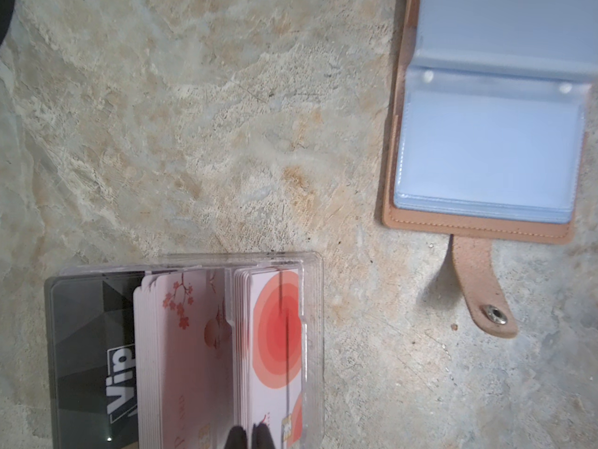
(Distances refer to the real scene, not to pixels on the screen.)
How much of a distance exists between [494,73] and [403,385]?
0.171 metres

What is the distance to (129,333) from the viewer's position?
0.378ft

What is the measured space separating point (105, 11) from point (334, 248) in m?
0.183

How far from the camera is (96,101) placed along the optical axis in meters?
0.173

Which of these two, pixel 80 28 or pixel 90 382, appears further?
pixel 80 28

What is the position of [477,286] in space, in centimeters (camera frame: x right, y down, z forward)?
(9.7, 3.4, 19.0)

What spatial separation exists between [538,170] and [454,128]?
2.01 inches

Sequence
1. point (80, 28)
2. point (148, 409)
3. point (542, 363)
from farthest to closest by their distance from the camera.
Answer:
1. point (542, 363)
2. point (80, 28)
3. point (148, 409)

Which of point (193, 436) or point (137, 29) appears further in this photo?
point (137, 29)

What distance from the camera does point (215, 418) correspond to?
125 millimetres

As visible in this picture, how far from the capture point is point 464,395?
192mm

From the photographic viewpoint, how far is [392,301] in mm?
189

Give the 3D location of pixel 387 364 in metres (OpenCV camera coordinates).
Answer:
(0.051, 0.078, 0.187)

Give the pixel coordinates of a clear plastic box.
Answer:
(315, 352)

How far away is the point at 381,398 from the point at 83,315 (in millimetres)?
165

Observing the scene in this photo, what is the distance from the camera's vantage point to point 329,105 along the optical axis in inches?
7.48

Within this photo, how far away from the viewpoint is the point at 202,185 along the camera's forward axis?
17.8cm

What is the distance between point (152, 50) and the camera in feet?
0.587
